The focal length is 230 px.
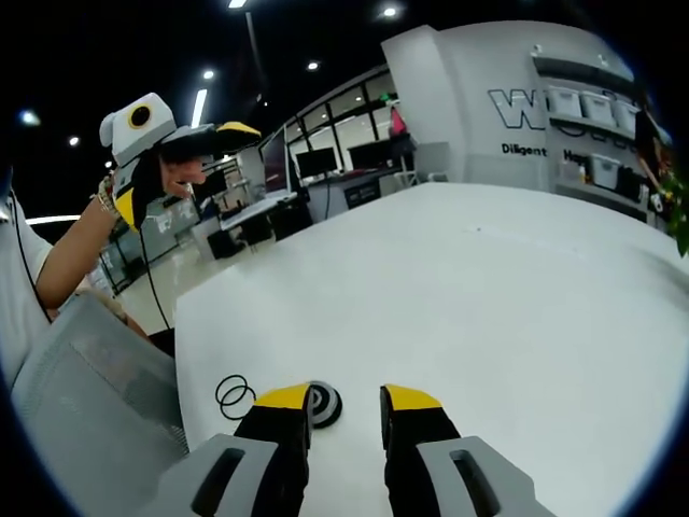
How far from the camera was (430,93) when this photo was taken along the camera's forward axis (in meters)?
1.664

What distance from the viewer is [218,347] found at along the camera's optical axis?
0.273 meters

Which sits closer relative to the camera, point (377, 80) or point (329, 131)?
point (377, 80)

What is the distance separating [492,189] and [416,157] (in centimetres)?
168.8

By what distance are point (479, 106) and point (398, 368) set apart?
8.013 ft

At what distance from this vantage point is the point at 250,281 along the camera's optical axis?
17.38 inches

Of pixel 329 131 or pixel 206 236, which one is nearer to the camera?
pixel 206 236

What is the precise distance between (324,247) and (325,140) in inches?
168.88

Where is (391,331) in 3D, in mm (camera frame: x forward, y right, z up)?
(240, 48, -62)

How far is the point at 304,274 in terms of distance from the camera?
41.6 cm

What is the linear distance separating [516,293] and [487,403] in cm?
16.2

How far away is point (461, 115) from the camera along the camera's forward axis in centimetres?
161.5

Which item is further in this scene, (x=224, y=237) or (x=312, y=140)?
(x=312, y=140)

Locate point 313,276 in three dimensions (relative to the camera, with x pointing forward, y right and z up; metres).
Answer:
(0.396, -0.059, -0.004)

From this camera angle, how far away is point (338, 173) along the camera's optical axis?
2.752 meters

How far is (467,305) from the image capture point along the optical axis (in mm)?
242

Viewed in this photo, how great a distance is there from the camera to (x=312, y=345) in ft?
0.808

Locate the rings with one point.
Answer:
[234, 394]
